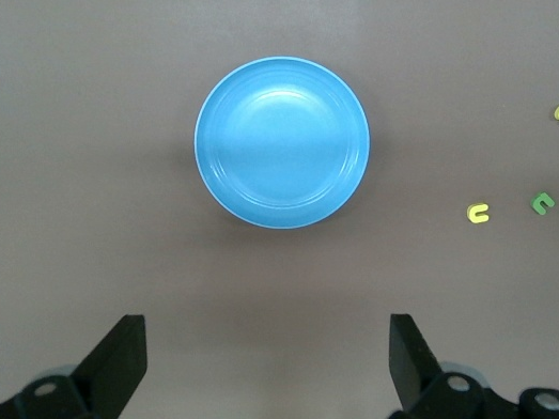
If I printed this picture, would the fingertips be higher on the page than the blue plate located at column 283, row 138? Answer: no
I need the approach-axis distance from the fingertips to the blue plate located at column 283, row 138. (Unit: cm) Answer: 32.3 centimetres
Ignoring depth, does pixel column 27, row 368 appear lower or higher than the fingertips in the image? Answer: lower
